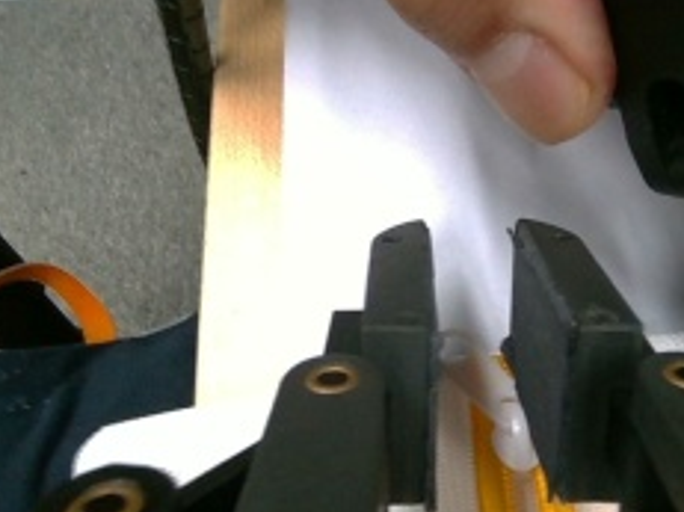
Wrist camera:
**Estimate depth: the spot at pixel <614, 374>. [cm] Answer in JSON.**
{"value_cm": 8.0}

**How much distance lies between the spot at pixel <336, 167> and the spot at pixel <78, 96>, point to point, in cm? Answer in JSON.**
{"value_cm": 100.9}

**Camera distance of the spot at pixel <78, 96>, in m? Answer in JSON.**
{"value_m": 1.037}

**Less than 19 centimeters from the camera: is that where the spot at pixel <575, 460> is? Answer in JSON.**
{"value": true}

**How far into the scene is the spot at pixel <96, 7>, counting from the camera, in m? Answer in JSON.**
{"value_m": 1.107}

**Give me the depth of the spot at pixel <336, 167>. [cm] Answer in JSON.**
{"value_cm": 14.0}

